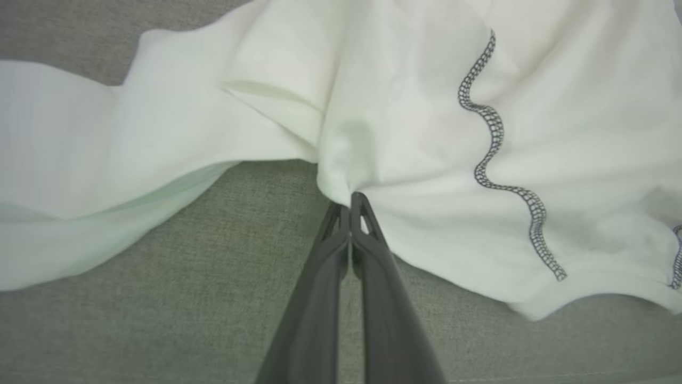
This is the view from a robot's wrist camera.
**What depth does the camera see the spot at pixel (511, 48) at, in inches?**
5.7

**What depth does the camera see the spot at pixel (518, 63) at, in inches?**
5.8

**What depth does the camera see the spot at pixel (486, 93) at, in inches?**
5.5

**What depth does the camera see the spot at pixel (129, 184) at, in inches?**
3.9

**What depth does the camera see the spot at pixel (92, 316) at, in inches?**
3.9

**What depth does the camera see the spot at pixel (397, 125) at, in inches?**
4.8

